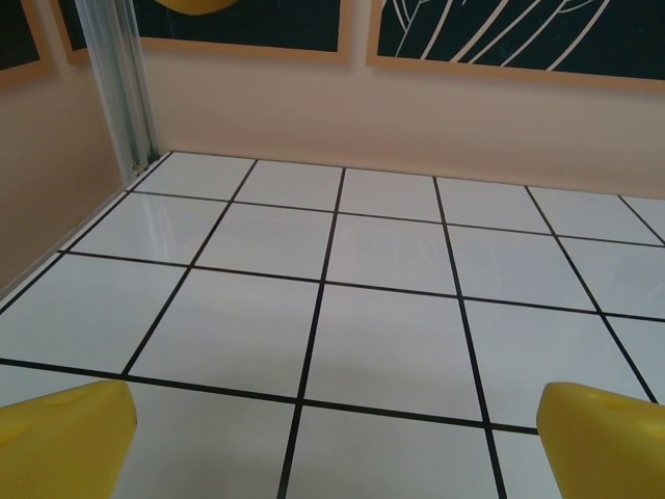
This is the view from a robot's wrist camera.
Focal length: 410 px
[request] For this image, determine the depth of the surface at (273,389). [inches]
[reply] Estimated at 8.9 inches.
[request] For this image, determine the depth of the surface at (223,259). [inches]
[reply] Estimated at 12.4 inches.
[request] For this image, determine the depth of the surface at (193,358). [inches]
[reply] Estimated at 9.4 inches.
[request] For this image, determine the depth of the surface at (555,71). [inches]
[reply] Estimated at 16.3 inches.
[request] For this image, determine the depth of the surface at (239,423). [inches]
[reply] Estimated at 8.2 inches.
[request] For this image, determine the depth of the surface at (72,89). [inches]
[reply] Estimated at 15.7 inches.
